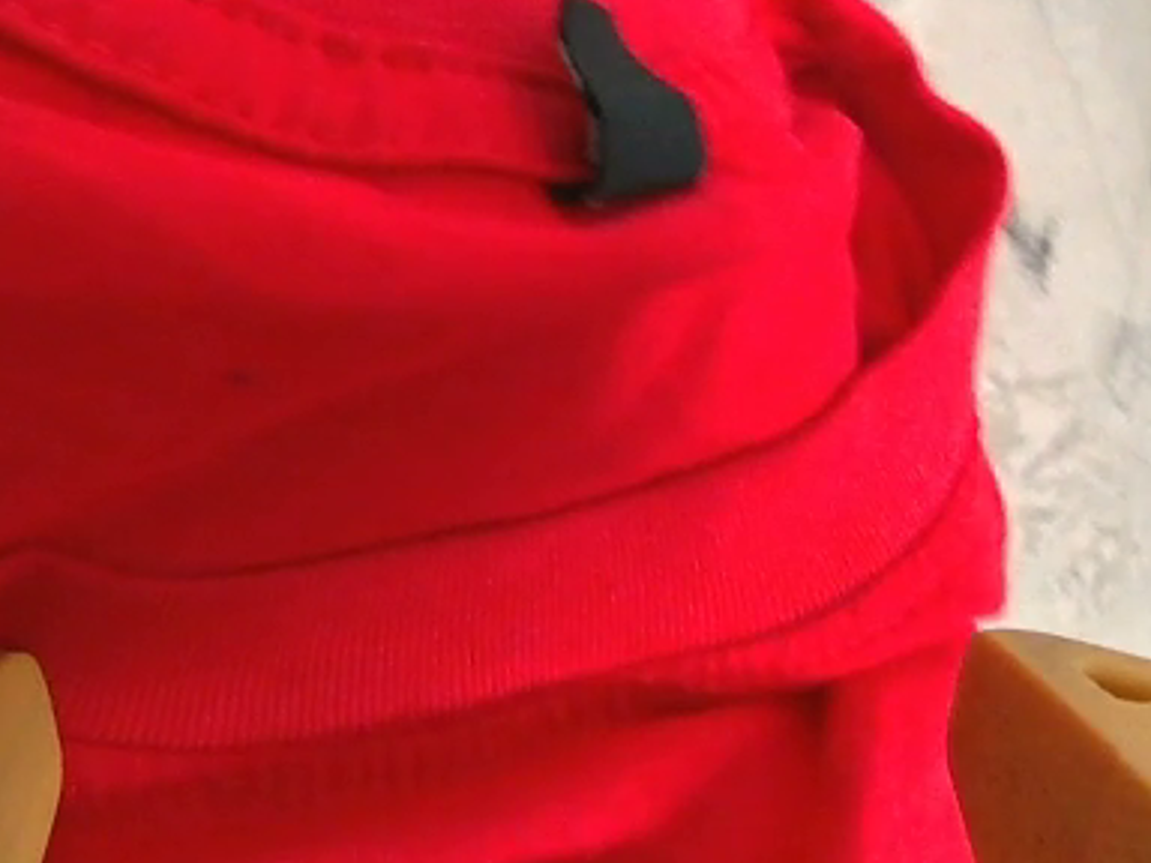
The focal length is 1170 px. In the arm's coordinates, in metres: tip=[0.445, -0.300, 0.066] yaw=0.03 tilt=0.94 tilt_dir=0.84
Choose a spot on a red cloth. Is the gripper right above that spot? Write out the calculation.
Red cloth: at (61, 265)
Where the gripper would land: (347, 662)
Gap right in the image: about -0.031 m
Gap up in the image: about 0.033 m
Image right, in the arm's axes = (cos(yaw), sin(yaw)) = (cos(0.03), sin(0.03)) = (1.000, 0.030)
Image up, in the arm's axes = (-sin(yaw), cos(yaw)) = (-0.030, 1.000)
Move = gap right * image right + gap up * image up = -0.031 * (1.000, 0.030) + 0.033 * (-0.030, 1.000) = (-0.032, 0.032) m
Target = tip + move = (0.445, -0.300) + (-0.032, 0.032) = (0.413, -0.268) m
Distance to move = sqrt((-0.032)^2 + 0.032^2) = 0.045 m
Lined up (within 0.02 m)? 0.045 >= 0.02, so no
